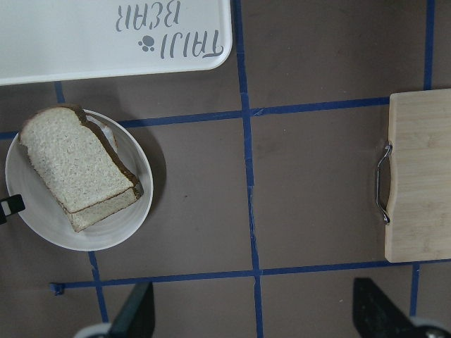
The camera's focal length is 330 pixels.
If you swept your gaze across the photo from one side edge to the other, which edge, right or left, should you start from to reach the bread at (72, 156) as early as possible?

Left

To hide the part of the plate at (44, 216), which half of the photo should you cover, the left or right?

Left

